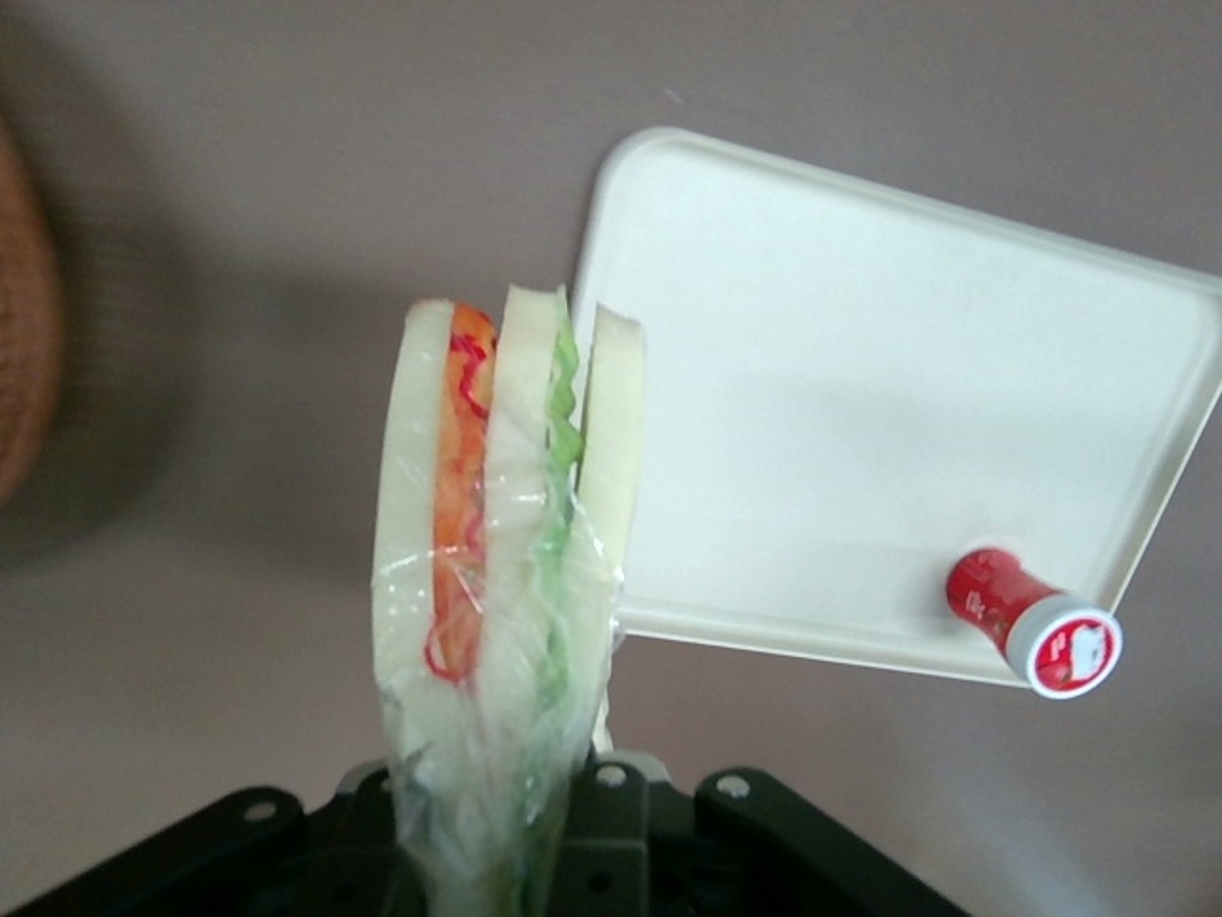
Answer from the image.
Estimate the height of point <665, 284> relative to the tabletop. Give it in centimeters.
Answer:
0 cm.
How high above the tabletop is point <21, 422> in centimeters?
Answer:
6 cm.
